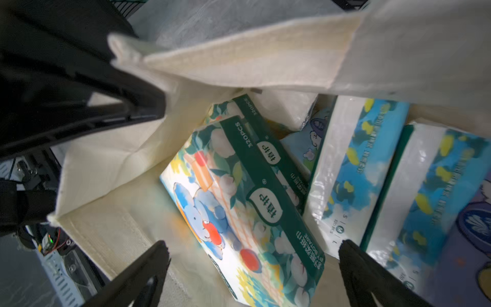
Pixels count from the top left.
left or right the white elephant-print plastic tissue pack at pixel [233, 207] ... Left.
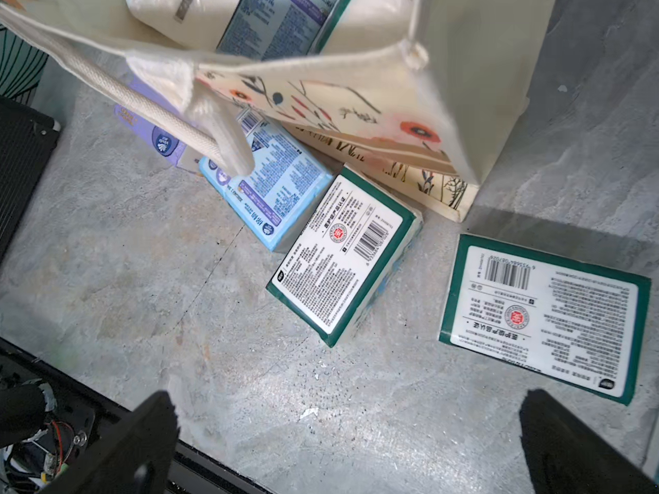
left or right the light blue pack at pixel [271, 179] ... Left.
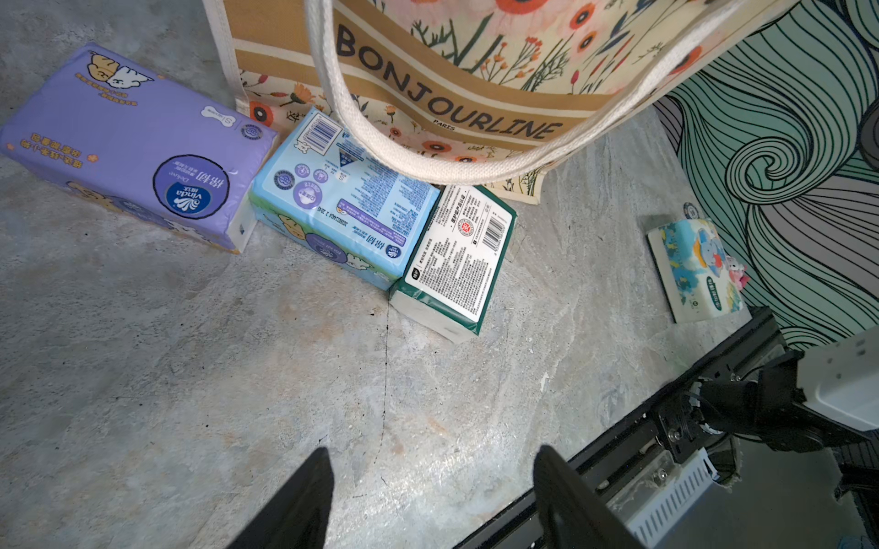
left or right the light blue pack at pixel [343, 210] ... Left.
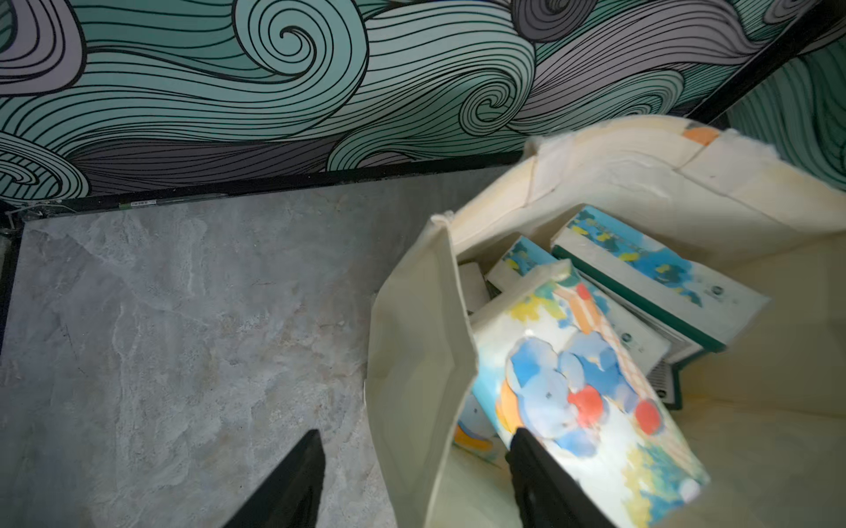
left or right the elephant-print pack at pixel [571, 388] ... Right.
